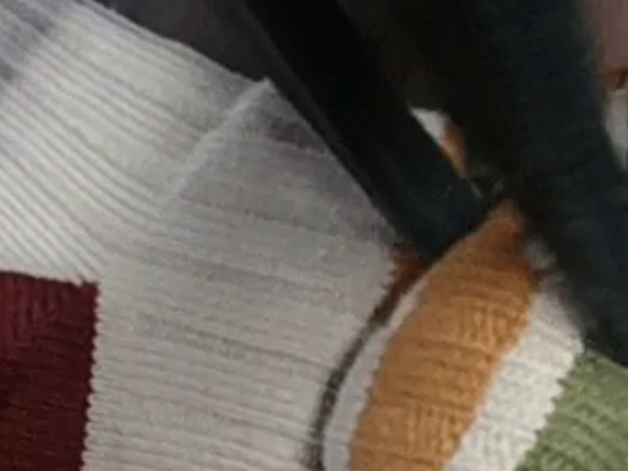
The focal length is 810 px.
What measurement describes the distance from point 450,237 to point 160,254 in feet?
0.17

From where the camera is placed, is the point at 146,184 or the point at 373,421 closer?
the point at 373,421

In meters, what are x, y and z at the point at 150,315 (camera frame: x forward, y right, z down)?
(0.129, -0.026, 0.013)

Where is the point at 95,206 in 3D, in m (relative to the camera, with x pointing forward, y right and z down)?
(0.139, -0.038, -0.004)

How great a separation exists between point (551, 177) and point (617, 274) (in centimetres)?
1.5

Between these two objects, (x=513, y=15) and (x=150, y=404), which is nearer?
(x=513, y=15)

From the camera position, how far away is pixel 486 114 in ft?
0.22

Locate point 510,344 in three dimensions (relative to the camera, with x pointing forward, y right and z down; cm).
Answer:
(8.4, 2.0, 1.2)

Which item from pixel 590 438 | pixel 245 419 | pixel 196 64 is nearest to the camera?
pixel 590 438

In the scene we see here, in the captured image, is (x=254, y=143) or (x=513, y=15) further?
(x=254, y=143)

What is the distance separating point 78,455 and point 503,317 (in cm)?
7.3

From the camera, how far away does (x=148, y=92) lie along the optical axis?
0.15m

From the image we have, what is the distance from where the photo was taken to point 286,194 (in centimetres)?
13.1

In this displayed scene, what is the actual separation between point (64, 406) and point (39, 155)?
0.156 ft

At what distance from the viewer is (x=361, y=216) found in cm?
12.7

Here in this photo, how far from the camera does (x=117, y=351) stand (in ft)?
0.42

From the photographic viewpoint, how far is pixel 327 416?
11.6 cm

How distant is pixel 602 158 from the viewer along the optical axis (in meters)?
0.07

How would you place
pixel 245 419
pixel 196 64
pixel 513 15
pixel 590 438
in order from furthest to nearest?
pixel 196 64 > pixel 245 419 > pixel 590 438 > pixel 513 15

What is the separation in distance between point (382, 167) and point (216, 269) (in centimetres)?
3.9

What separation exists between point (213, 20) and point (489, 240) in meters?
0.08

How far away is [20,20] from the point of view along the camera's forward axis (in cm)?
16.1

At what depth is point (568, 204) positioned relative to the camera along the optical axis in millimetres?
71
